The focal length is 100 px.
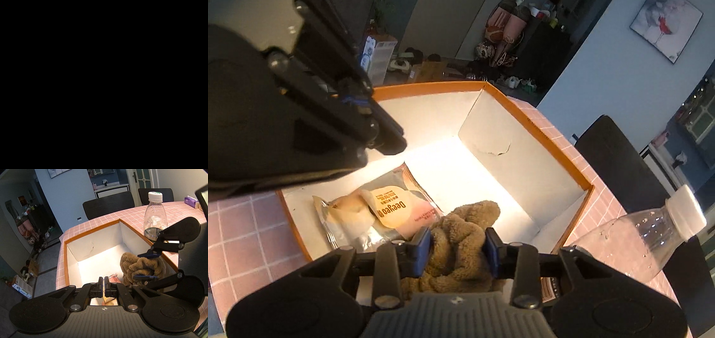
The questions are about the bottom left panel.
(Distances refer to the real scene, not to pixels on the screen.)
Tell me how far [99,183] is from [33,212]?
205.5 centimetres

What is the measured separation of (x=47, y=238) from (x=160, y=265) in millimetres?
3083

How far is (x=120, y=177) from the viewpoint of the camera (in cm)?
179.1

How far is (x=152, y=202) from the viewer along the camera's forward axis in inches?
6.38

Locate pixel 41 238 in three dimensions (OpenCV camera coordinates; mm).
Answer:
(-1840, -491, 2324)

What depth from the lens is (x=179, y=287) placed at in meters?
0.079

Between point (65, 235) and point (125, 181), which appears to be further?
point (125, 181)

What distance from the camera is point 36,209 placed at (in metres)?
2.282

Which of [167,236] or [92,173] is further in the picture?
[92,173]

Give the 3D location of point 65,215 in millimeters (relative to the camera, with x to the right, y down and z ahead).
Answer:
(-813, -818, 1752)

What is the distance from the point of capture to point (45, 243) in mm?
2234

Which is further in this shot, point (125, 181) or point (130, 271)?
point (125, 181)

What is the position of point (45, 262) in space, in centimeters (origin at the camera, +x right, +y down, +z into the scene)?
(-123.4, 14.3, 173.4)

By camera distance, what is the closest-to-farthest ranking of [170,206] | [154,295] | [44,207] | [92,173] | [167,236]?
[154,295] < [167,236] < [170,206] < [92,173] < [44,207]

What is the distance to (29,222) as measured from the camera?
196.0 cm

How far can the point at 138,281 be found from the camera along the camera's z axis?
6.25 inches

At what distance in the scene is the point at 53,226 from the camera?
9.815ft

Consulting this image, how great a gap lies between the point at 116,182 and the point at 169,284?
268.8 cm

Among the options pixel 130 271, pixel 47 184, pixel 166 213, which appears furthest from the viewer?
pixel 47 184

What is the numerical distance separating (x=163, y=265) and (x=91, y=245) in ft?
0.868

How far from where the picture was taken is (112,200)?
0.679 m

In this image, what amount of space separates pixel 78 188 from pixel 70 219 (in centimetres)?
67.0

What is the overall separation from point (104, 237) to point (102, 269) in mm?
115
